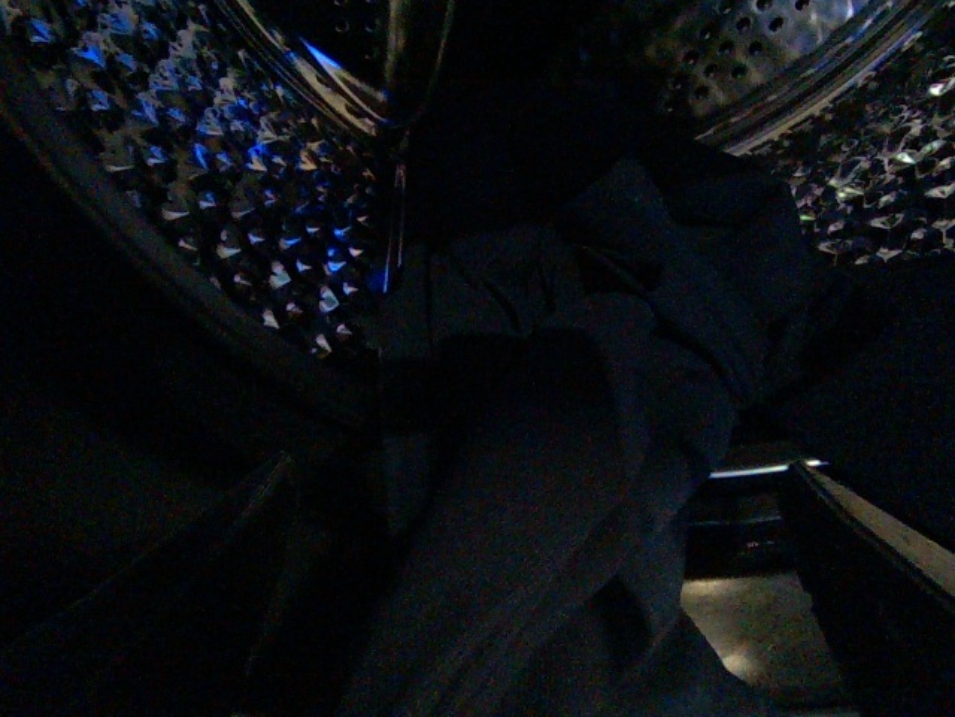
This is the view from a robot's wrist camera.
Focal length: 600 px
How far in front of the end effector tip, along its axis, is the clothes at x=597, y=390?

Around 0.055 metres.

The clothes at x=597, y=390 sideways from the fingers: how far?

Right by 0.022 metres.

